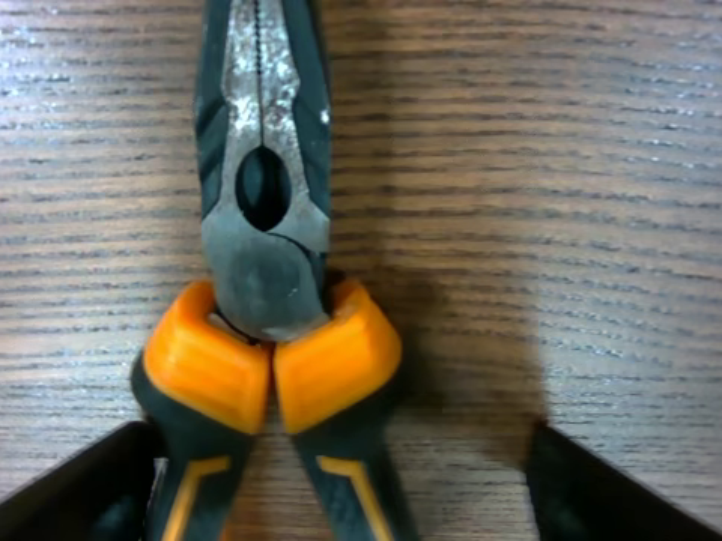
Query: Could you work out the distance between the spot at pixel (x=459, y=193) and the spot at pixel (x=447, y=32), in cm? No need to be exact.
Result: The real-world distance between the spot at pixel (x=459, y=193) and the spot at pixel (x=447, y=32) is approximately 2 cm.
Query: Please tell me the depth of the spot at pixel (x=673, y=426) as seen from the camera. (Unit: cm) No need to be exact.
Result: The spot at pixel (x=673, y=426) sits 10 cm from the camera.
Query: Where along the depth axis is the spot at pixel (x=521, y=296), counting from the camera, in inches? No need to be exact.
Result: From where the picture was taken, the spot at pixel (x=521, y=296) is about 3 in away.
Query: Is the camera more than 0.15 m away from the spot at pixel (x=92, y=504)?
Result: No.
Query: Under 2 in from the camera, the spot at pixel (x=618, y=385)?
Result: No.
